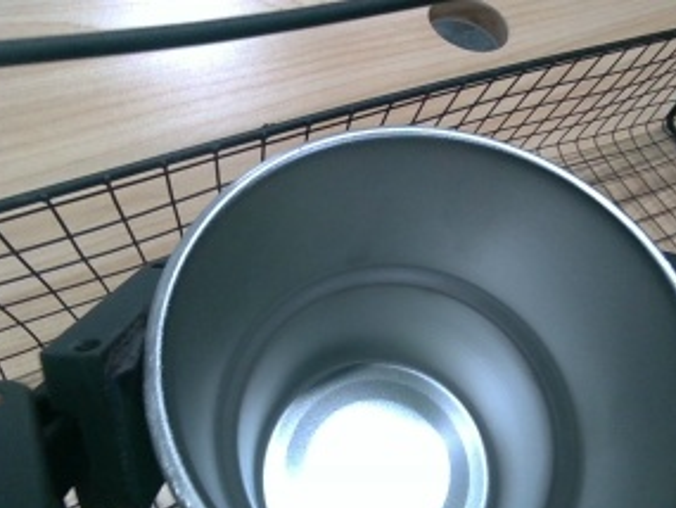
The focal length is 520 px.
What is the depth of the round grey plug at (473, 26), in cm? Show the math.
Actual span ≈ 4.7 cm
Edge pixels: (430, 26), (506, 26)
Span in the image = 506 - 430 = 76 px
Depth = focal length × actual span / span in the image = 520 × 4.7 / 76 = 32.2 cm
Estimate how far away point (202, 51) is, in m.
0.249
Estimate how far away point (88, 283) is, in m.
0.185
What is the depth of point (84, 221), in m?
0.196
